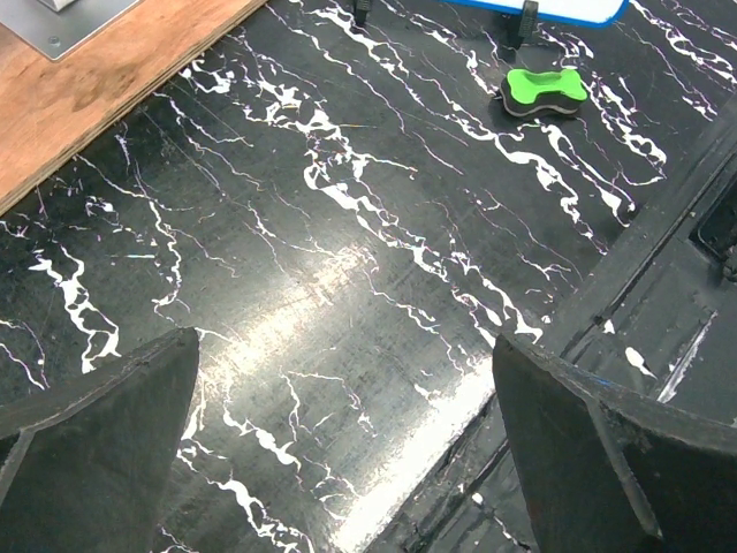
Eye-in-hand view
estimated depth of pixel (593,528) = 8.9 cm
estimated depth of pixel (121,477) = 9.8 cm
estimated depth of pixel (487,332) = 36.7 cm
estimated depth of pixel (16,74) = 34.7 cm
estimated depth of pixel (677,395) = 37.8 cm
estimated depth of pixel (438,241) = 38.6 cm
